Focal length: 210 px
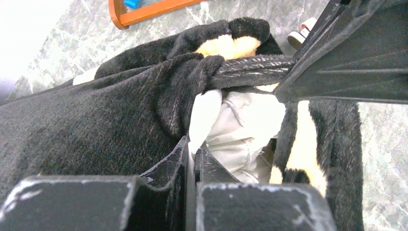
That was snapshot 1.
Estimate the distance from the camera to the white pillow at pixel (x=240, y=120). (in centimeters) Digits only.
15.3
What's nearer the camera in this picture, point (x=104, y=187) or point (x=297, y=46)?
point (x=104, y=187)
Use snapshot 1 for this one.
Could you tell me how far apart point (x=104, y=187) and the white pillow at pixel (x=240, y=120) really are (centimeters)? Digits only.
12.7
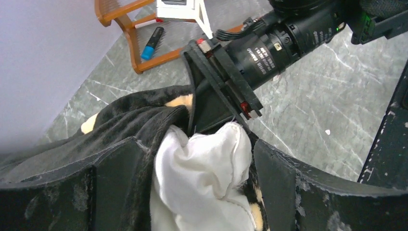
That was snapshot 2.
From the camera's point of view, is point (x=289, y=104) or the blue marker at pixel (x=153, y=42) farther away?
blue marker at pixel (x=153, y=42)
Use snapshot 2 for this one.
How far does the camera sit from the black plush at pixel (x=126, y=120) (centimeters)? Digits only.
23.4
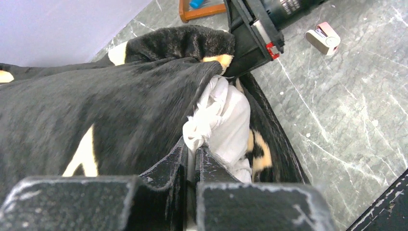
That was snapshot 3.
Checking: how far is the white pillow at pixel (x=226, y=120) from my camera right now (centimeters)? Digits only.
17.6
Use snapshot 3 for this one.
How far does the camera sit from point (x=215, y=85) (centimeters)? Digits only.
18.1
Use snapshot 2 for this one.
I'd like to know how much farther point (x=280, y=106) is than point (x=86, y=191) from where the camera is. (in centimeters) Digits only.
35.8
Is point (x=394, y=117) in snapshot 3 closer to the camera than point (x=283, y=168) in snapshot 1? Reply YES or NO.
NO
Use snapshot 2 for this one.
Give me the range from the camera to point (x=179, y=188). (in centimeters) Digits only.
16.6
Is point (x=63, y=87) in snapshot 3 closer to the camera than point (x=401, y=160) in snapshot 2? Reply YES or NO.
YES
